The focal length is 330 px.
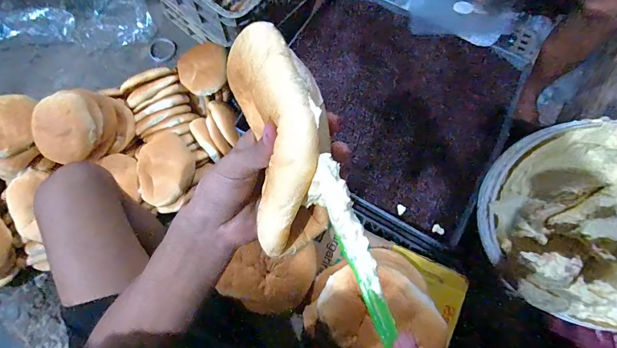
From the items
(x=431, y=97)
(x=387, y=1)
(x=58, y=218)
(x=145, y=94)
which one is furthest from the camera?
(x=145, y=94)

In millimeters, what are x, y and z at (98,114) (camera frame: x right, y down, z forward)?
(-519, -147, 779)

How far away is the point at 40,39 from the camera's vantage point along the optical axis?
42.28 inches

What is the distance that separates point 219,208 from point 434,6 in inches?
30.76

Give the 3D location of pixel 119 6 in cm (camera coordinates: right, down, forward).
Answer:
(-67.7, -59.9, 111.3)

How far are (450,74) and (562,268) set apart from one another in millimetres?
414

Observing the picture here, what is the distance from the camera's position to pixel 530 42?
34.40 inches

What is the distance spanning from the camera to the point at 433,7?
787 mm

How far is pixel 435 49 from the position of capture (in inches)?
29.58

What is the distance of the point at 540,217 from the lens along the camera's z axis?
53.4 centimetres

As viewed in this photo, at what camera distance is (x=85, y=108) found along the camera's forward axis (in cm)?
74.6

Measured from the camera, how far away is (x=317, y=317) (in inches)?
19.93

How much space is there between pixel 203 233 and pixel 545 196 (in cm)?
52.7

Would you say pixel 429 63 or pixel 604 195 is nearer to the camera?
pixel 604 195

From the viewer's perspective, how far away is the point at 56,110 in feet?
2.446

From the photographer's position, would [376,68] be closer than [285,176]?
No

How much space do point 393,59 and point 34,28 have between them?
4.069 ft

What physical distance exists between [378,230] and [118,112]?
28.66 inches

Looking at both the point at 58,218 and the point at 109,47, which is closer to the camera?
the point at 58,218

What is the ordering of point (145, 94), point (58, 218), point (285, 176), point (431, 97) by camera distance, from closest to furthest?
1. point (285, 176)
2. point (58, 218)
3. point (431, 97)
4. point (145, 94)

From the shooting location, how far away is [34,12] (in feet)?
3.572

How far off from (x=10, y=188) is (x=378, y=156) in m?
0.864

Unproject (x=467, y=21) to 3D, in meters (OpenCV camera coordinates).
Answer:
(0.360, -0.349, 0.771)
